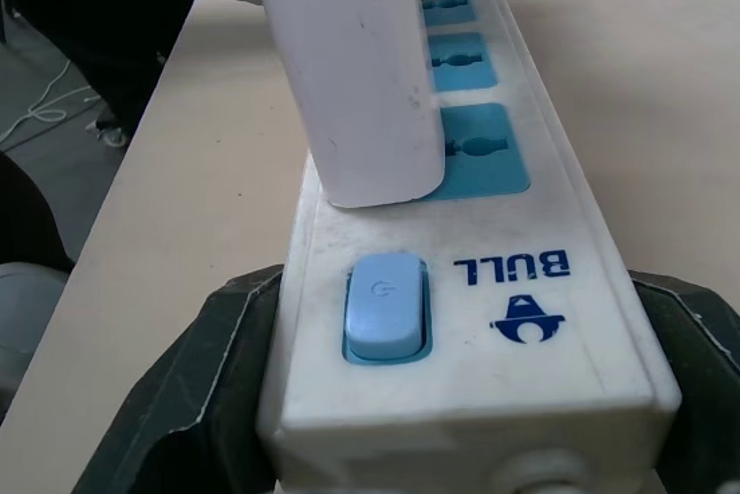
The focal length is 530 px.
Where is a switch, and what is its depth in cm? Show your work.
Position in the image: (382, 329)
Endpoints: (346, 306), (422, 306)
Apparent span = 422 - 346 = 76 px
Physical span: about 1.1 cm
Distance = focal length * physical span / apparent span = 530 * 1.1 / 76 = 7.7 cm
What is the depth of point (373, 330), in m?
0.072
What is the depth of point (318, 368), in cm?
7.1
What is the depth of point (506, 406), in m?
0.066
